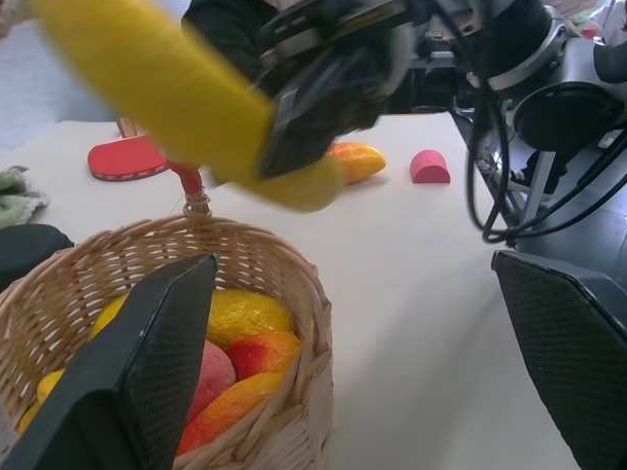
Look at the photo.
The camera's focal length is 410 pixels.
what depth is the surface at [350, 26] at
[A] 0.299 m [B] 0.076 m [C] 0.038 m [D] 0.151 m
D
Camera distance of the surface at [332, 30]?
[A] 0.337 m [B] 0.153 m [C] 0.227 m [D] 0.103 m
B
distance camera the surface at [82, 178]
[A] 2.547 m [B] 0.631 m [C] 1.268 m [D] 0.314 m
B
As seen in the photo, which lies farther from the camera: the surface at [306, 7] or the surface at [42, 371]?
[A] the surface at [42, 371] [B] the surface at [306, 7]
A
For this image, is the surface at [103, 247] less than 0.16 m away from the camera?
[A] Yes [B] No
B
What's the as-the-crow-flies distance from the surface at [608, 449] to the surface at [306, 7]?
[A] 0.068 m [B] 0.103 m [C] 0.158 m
C
